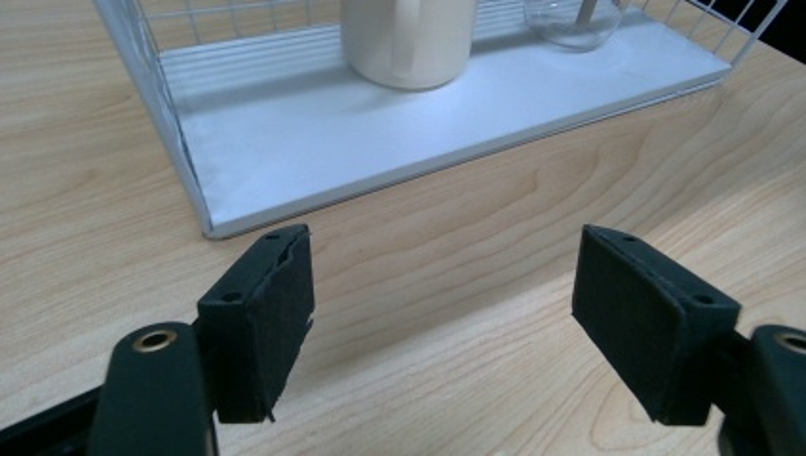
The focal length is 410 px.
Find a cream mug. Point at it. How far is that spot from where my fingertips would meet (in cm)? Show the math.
Where the fingertips would meet: at (438, 255), depth ≈ 11.4 cm
Cream mug: at (407, 37), depth ≈ 19.9 cm
Forward = object depth - fingertip depth = 19.9 - 11.4 = 8.5 cm
Right of the fingertips ≈ -0.7 cm
Down from the fingertips ≈ -10.0 cm
Distance = √(forward² + right² + down²) = √(8.5² + (-0.7)² + (-10.0)²) = 13.1 cm
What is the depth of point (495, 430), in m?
0.160
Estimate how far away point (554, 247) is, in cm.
21.7
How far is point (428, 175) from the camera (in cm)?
24.0
